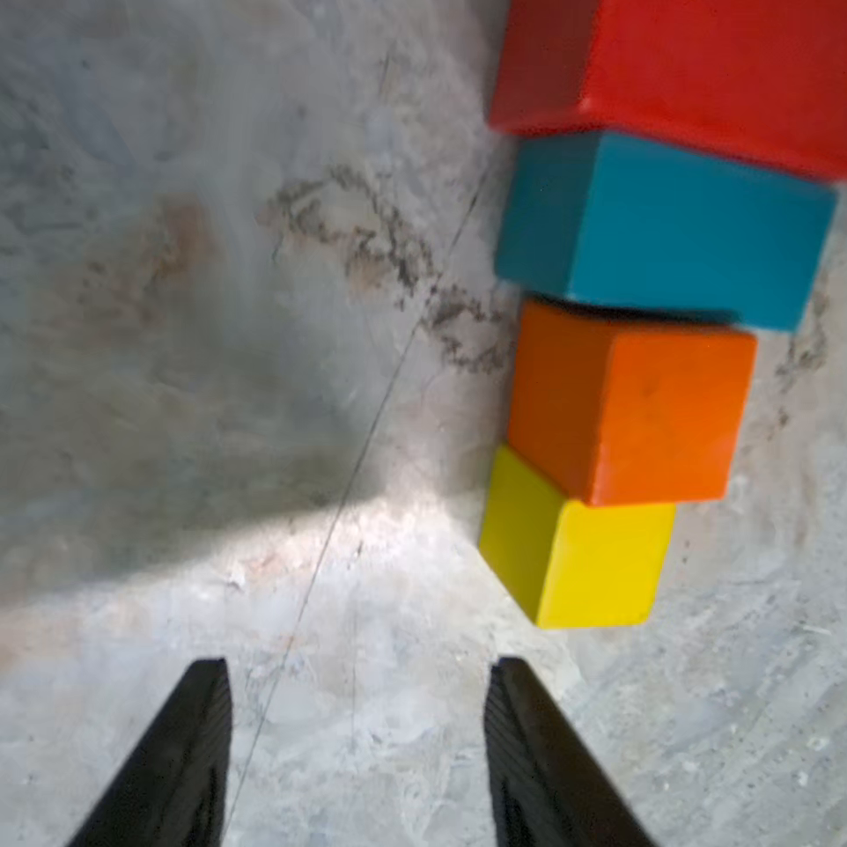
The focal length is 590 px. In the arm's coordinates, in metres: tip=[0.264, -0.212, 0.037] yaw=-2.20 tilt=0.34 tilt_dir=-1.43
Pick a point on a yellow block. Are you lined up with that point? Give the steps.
Yellow block: pixel (579, 552)
Spot straight below the gripper: (319, 574)
Gap right in the picture ≈ 0.043 m
Gap up in the picture ≈ 0.012 m
Picture right, in the arm's axes = (cos(yaw), sin(yaw)) = (cos(-2.20), sin(-2.20)) = (-0.589, -0.808)
Picture up, in the arm's axes = (-sin(yaw), cos(yaw)) = (0.808, -0.589)
Move = gap right · picture right + gap up · picture up = 0.043 · (-0.589, -0.808) + 0.012 · (0.808, -0.589) = (-0.016, -0.042) m
New position = tip + move = (0.264, -0.212) + (-0.016, -0.042) = (0.248, -0.254) m
Length of the move = √((-0.016)² + (-0.042)²) = 0.045 m
Lined up (within 0.02 m)? 0.045 ≥ 0.02, so no
